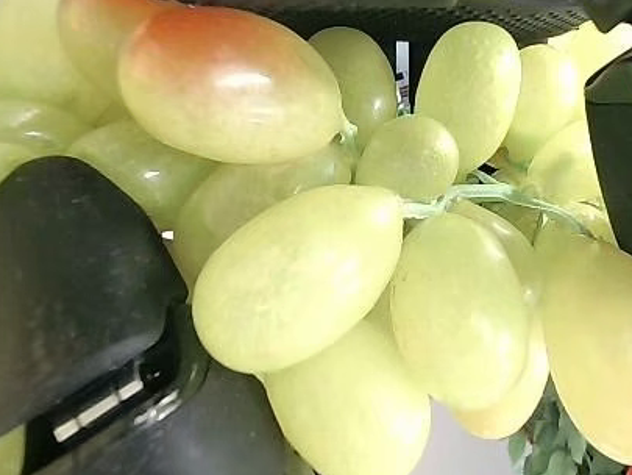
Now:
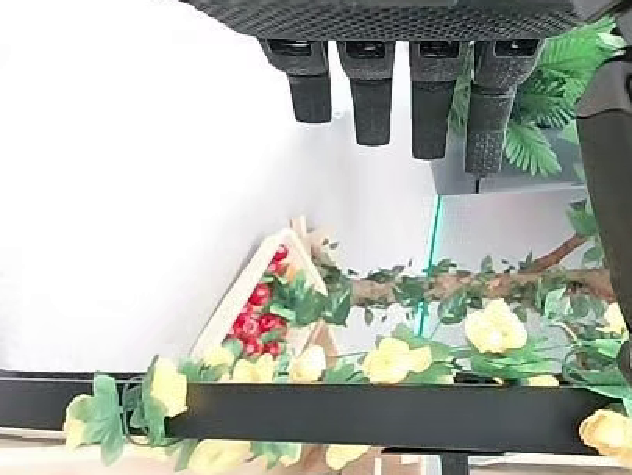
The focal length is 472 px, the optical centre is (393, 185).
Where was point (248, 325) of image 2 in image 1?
out of view
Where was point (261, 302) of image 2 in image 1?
hidden
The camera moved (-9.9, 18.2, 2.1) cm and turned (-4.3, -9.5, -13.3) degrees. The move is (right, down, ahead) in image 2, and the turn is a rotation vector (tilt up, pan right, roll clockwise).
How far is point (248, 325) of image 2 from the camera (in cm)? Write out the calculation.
Same point in image 1: out of view, so can't triangulate
Depth by eye ≈ 119.5 cm
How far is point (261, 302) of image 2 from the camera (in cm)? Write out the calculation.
Same point in image 1: hidden, so can't triangulate
Depth by eye ≈ 124.6 cm
